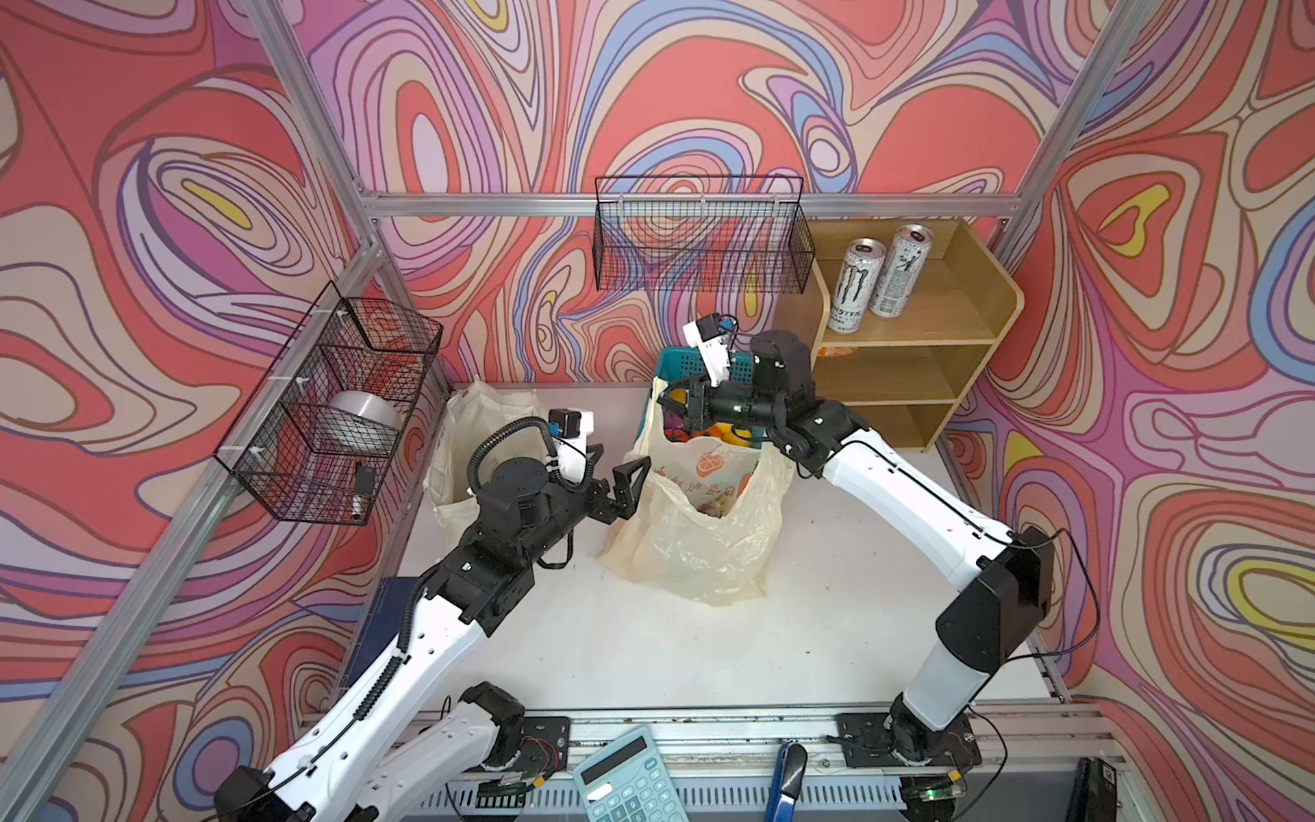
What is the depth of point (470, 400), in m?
0.893
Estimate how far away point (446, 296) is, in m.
1.082
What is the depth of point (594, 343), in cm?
119.2
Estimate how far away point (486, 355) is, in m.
1.209
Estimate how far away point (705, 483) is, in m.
0.928
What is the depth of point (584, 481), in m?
0.562
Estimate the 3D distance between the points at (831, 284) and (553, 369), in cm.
69.5
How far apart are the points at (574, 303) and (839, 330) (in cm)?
56.8
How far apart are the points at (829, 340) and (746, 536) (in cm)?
36.4
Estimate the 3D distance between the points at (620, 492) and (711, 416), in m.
0.162
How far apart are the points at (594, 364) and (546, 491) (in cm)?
75.4
